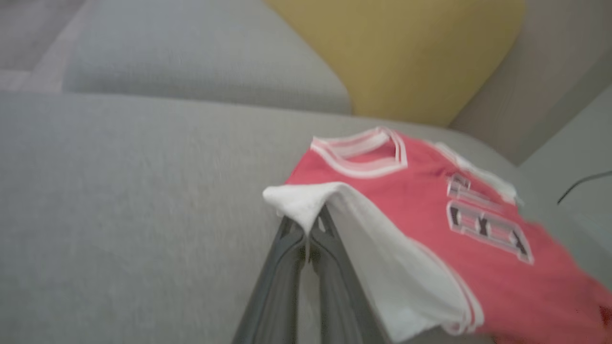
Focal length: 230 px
So how far away from us is the spot at pixel (543, 179) in this picture?
Options: 71.8 centimetres | 140.6 centimetres
71.8 centimetres
Next: the spot at pixel (144, 155) or the spot at pixel (206, 141), which is closer to the camera?
Options: the spot at pixel (144, 155) | the spot at pixel (206, 141)
the spot at pixel (144, 155)
Please report the distance between the lens and the spot at pixel (267, 217).
Options: 17.8 centimetres | 5.3 centimetres | 11.9 centimetres | 7.9 centimetres
17.8 centimetres
Out of the spot at pixel (552, 256) and the spot at pixel (245, 15), which one is the farther away?
Options: the spot at pixel (552, 256) | the spot at pixel (245, 15)
the spot at pixel (245, 15)
i need the depth for the spot at pixel (364, 103)
Options: 60.4 centimetres | 31.8 centimetres
60.4 centimetres
Estimate the true distance between the spot at pixel (206, 141) and the spot at pixel (245, 15).
Options: 28.4 centimetres | 59.7 centimetres
59.7 centimetres
What's the length of the vector from the spot at pixel (552, 256) to the spot at pixel (144, 155)?
Options: 34.1 centimetres | 53.9 centimetres
34.1 centimetres
